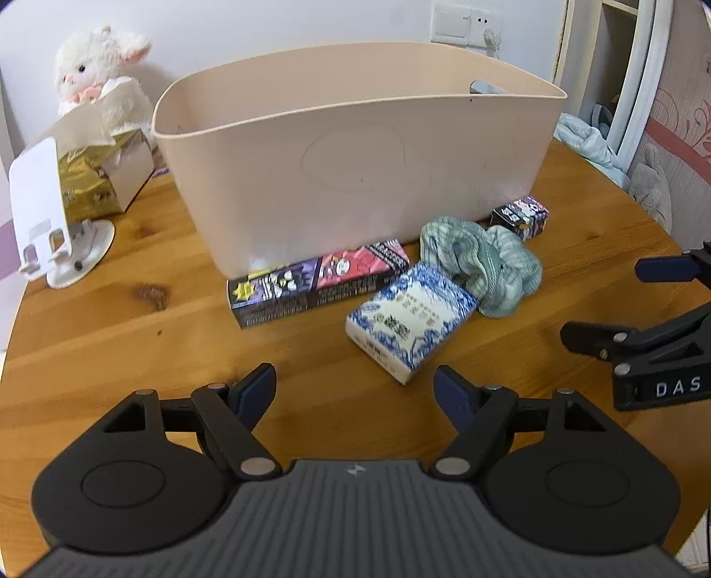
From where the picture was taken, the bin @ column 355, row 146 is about 15cm away.
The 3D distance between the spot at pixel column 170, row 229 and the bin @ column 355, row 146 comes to 21cm.
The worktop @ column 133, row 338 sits 19cm from the camera.
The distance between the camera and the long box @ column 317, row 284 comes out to 19cm.
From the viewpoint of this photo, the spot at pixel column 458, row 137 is 17cm away.
